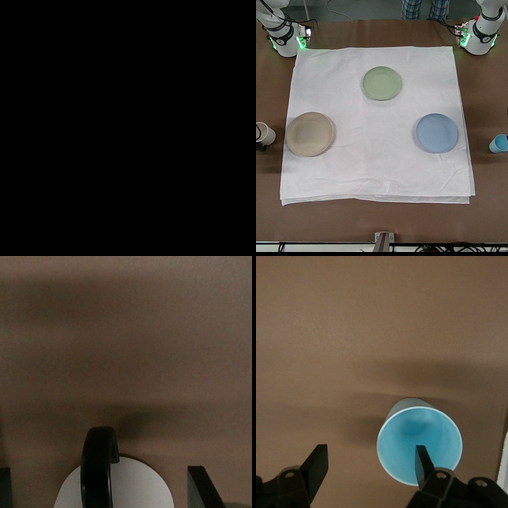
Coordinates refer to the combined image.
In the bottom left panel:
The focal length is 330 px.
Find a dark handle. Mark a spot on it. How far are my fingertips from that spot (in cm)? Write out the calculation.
Where the fingertips would meet: pixel (99, 475), depth ≈ 16.4 cm
Dark handle: pixel (98, 473), depth ≈ 17.1 cm
Forward = object depth - fingertip depth = 17.1 - 16.4 = 0.7 cm
Right of the fingertips ≈ -0.1 cm
Down from the fingertips ≈ 0.2 cm
Distance = √(forward² + right² + down²) = √(0.7² + (-0.1)² + 0.2²) = 0.7 cm
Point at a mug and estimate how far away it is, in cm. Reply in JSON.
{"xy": [131, 506], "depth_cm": 19.2}
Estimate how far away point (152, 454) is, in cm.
24.0
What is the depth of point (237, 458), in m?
0.237
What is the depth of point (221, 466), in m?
0.239
